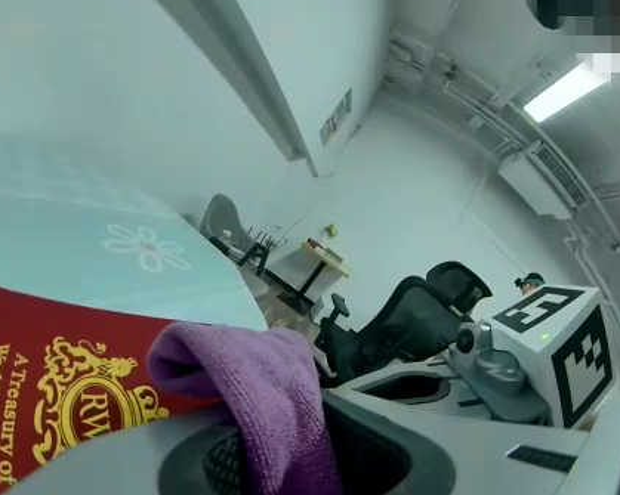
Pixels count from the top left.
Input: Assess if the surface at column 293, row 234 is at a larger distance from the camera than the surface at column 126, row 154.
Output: Yes
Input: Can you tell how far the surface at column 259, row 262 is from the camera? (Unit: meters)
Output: Approximately 1.42m
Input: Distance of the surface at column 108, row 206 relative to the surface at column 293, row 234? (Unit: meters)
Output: Approximately 2.42m
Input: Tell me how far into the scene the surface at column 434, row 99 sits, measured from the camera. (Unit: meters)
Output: Approximately 2.41m
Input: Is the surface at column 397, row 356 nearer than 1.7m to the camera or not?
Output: Yes
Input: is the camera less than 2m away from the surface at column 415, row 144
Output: No
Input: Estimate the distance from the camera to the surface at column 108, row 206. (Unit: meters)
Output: Approximately 0.35m
